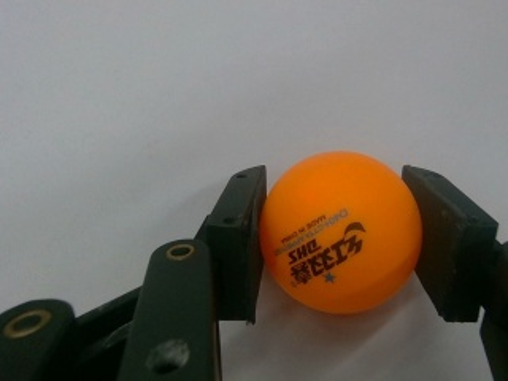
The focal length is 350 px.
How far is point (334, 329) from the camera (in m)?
0.097
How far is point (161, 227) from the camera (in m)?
0.111
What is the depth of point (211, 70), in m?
0.145
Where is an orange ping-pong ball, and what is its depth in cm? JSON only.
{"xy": [340, 232], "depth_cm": 6.0}
